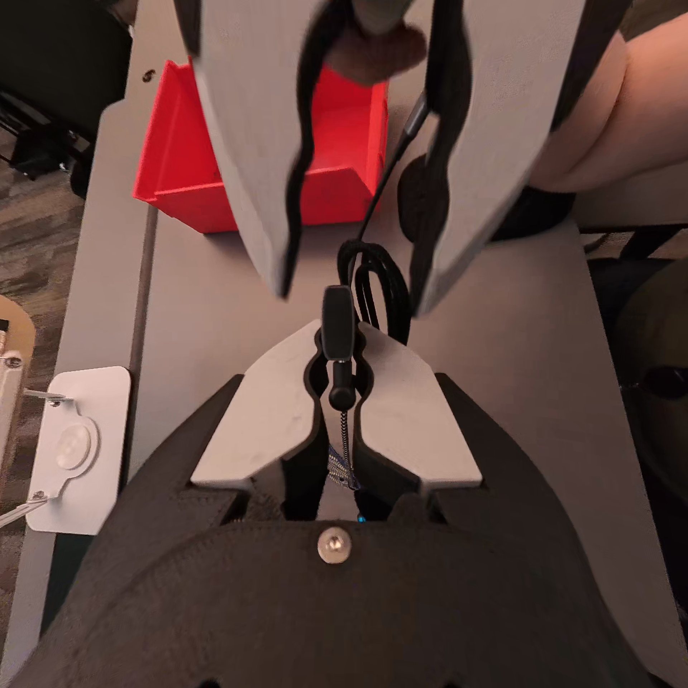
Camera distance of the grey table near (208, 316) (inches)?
Its depth is about 16.3 inches.
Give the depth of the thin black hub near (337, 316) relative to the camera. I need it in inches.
I'd say 3.2 inches.
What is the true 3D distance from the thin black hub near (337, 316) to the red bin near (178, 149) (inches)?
I'd say 18.9 inches.
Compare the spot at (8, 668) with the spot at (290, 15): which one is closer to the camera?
That's the spot at (290, 15).
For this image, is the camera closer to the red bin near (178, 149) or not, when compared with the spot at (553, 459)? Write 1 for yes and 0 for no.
0
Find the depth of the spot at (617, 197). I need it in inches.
Approximately 15.7 inches.
